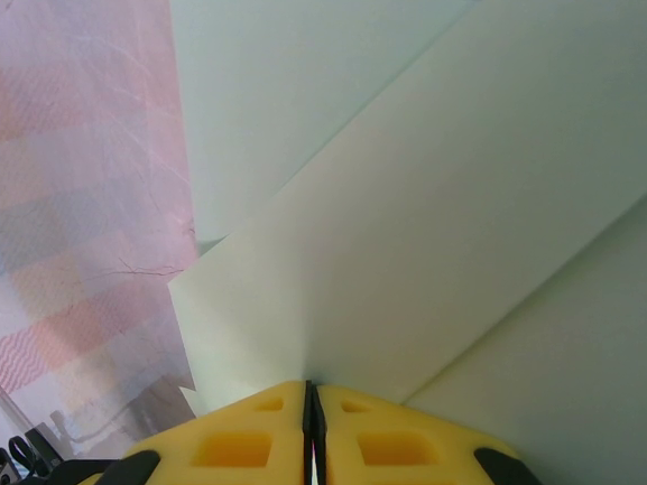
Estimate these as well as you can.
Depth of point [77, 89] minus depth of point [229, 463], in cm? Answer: Roughly 3.8 cm.
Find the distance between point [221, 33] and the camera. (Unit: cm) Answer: Roughly 7.0 cm.
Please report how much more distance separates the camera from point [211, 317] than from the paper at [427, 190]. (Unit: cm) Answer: Roughly 4.8 cm.
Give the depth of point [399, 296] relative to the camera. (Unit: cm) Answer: Roughly 6.7 cm.
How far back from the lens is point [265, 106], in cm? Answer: Roughly 7.0 cm.
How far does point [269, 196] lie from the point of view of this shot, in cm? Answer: Roughly 7.8 cm.
